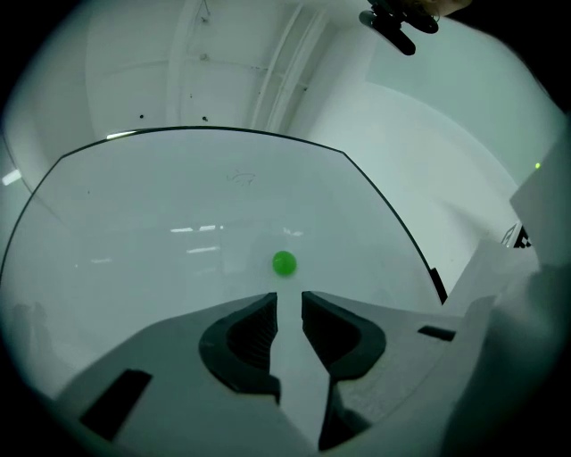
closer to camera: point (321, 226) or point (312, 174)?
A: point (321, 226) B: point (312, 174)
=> A
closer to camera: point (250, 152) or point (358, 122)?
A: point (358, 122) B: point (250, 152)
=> B
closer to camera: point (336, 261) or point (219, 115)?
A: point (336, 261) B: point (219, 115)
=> A
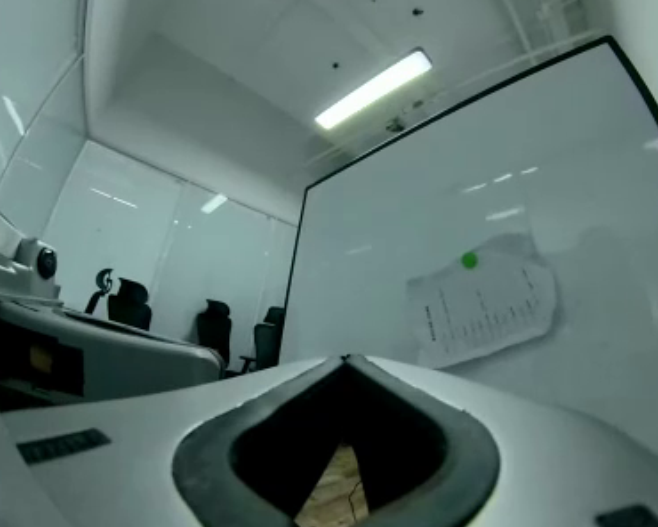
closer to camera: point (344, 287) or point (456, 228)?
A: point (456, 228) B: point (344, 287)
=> A
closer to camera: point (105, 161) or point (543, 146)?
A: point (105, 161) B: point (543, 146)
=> B
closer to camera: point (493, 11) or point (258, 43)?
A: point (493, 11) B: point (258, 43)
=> A
